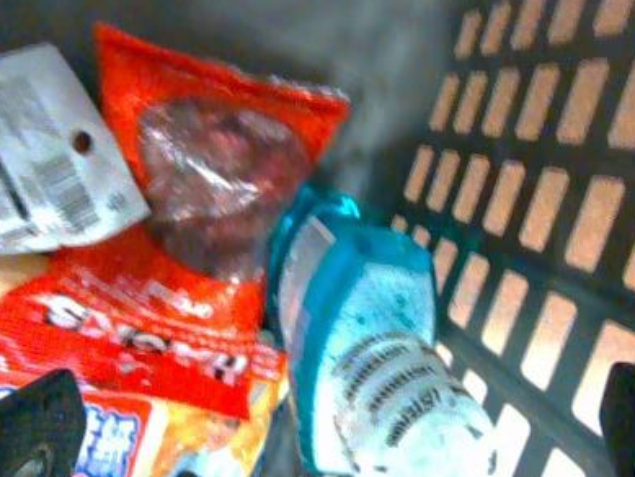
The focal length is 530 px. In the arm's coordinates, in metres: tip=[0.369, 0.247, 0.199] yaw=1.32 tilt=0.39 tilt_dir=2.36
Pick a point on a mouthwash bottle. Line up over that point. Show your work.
Mouthwash bottle: pixel (394, 425)
Spot straight below the gripper: (295, 286)
Gap right in the picture ≈ 0.013 m
Gap up in the picture ≈ -0.012 m
Picture right, in the arm's axes = (cos(yaw), sin(yaw)) = (cos(1.32), sin(1.32)) = (0.248, 0.969)
Picture up, in the arm's axes = (-sin(yaw), cos(yaw)) = (-0.969, 0.248)
Move = gap right × picture right + gap up × picture up = 0.013 × (0.248, 0.969) + (-0.012) × (-0.969, 0.248) = (0.015, 0.010) m
New position = tip + move = (0.369, 0.247) + (0.015, 0.010) = (0.384, 0.257) m
Distance to move = √(0.015² + 0.010²) = 0.018 m
Lined up to begin with (within 0.02 m)? 0.018 < 0.02, so yes
